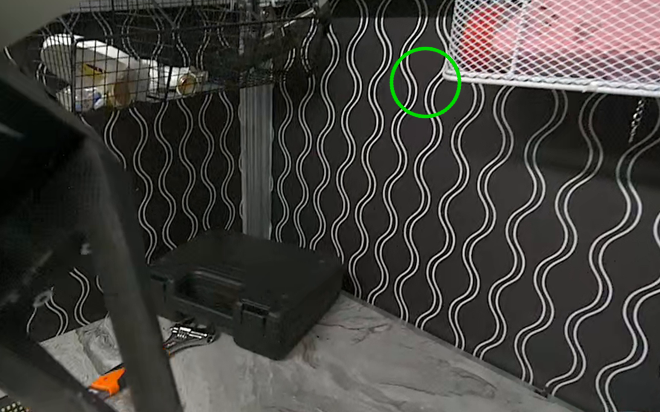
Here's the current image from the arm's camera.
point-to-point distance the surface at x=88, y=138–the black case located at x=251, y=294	0.527 m
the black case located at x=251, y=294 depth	0.628 m
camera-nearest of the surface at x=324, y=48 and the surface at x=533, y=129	the surface at x=533, y=129
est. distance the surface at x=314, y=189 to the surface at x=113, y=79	0.380 m
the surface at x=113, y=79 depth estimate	0.522 m
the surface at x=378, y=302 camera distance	0.762 m
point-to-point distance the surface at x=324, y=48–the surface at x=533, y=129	0.308 m
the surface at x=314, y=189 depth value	0.825 m
